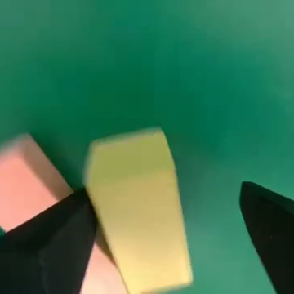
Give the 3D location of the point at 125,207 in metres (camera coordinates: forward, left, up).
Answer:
(0.086, 0.007, -0.020)

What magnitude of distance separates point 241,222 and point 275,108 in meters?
0.063

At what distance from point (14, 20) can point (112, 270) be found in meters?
0.107

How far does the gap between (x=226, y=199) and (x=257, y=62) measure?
0.065 m

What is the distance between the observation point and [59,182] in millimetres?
113

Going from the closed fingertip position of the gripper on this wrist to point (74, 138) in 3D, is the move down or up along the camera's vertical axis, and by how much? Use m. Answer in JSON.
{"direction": "up", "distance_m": 0.024}

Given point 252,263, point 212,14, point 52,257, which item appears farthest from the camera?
point 252,263

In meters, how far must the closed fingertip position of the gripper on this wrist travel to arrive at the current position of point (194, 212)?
0.030

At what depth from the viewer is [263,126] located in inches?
4.41

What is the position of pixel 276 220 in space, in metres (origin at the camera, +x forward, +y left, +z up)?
(0.080, -0.039, -0.022)

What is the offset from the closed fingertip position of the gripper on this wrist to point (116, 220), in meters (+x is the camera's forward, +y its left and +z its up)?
(-0.020, 0.019, -0.005)

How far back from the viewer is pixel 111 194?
0.082 meters

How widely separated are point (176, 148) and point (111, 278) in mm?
69

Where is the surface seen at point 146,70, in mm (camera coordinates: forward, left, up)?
(97, 0, 28)

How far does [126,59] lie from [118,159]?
36 millimetres

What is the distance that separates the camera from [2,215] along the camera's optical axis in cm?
10.8

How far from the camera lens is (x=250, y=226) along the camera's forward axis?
3.77 inches

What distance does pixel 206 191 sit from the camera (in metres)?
0.126

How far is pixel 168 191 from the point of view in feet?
0.278

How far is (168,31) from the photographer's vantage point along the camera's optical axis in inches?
3.58

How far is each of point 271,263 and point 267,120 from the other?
0.056m

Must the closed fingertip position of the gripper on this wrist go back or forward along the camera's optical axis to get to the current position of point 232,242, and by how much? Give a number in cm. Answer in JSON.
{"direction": "forward", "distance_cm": 3.7}

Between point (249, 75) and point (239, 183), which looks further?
point (239, 183)

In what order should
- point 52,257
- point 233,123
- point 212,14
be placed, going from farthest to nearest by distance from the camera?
point 233,123
point 212,14
point 52,257

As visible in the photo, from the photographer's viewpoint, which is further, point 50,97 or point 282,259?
point 50,97

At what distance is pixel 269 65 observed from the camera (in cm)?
9.8

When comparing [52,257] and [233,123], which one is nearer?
[52,257]
